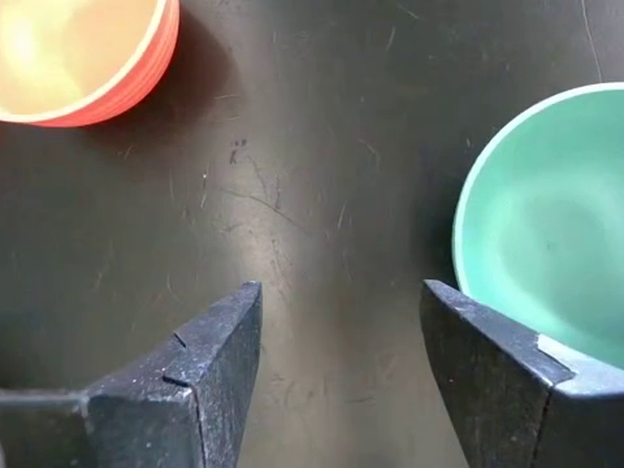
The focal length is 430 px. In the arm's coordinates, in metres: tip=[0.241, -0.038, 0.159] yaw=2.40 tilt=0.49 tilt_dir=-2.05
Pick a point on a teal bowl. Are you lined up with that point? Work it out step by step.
Teal bowl: at (592, 238)
Going straight down, the gripper lands at: (364, 292)
Error right in the image ≈ 0.137 m
Error up in the image ≈ 0.033 m
Image right, in the arm's axes = (cos(yaw), sin(yaw)) = (cos(2.40), sin(2.40)) = (-0.737, 0.675)
Image up, in the arm's axes = (-sin(yaw), cos(yaw)) = (-0.675, -0.737)
Move = error right × image right + error up × image up = 0.137 × (-0.737, 0.675) + 0.033 × (-0.675, -0.737) = (-0.123, 0.068) m
Target = tip + move = (0.241, -0.038) + (-0.123, 0.068) = (0.118, 0.030) m
Distance to move = √((-0.123)² + 0.068²) = 0.141 m
Lined up (within 0.02 m)? 0.141 ≥ 0.02, so no
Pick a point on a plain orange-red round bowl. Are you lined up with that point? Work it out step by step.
Plain orange-red round bowl: at (40, 63)
Going straight down, the gripper lands at: (364, 292)
Error right in the image ≈ -0.216 m
Error up in the image ≈ 0.152 m
Image right, in the arm's axes = (cos(yaw), sin(yaw)) = (cos(2.40), sin(2.40)) = (-0.737, 0.675)
Image up, in the arm's axes = (-sin(yaw), cos(yaw)) = (-0.675, -0.737)
Move = error right × image right + error up × image up = -0.216 × (-0.737, 0.675) + 0.152 × (-0.675, -0.737) = (0.057, -0.258) m
Target = tip + move = (0.241, -0.038) + (0.057, -0.258) = (0.298, -0.296) m
Distance to move = √(0.057² + (-0.258)²) = 0.264 m
Lined up (within 0.02 m)? 0.264 ≥ 0.02, so no
